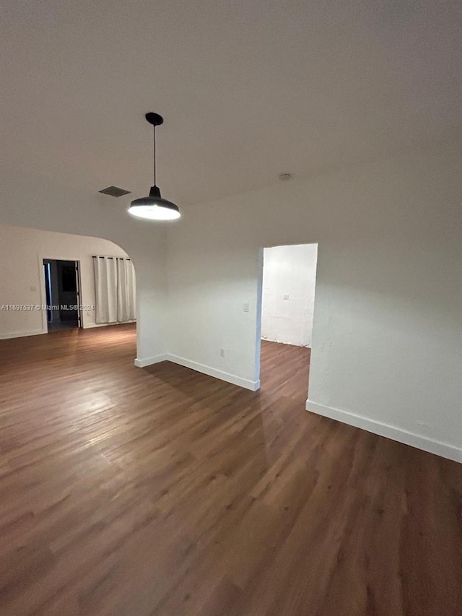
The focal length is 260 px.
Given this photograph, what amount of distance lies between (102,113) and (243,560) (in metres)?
3.08

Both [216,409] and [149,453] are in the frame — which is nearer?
[149,453]

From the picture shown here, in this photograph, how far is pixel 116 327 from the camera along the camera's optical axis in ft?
26.7

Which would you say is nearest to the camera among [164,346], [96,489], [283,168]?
[96,489]

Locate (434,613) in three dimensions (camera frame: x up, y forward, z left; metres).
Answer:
(-1.51, 1.27, -1.01)

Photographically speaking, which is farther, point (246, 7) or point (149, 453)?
point (149, 453)

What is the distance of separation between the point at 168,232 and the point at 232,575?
444 cm

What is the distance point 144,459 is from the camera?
228cm

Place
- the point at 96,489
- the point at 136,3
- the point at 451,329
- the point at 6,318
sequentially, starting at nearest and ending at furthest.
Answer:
the point at 136,3 → the point at 96,489 → the point at 451,329 → the point at 6,318

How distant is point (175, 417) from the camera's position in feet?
9.81

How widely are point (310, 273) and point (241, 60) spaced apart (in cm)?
489

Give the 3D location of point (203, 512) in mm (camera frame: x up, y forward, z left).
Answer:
(-1425, 1788, 189)

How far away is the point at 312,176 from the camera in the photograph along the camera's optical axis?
9.58 feet

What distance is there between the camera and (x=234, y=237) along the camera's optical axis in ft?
12.1

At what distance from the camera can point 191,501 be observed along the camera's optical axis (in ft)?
6.14

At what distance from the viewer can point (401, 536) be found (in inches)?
65.0

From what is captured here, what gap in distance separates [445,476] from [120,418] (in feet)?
10.4

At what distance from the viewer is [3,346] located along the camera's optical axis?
5.63 metres

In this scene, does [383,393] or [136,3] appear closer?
[136,3]

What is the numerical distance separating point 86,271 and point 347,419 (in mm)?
7895

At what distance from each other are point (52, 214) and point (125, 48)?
2.73 metres

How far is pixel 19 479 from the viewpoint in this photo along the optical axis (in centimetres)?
204

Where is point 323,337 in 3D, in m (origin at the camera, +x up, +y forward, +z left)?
(-0.35, 3.02, -1.09)
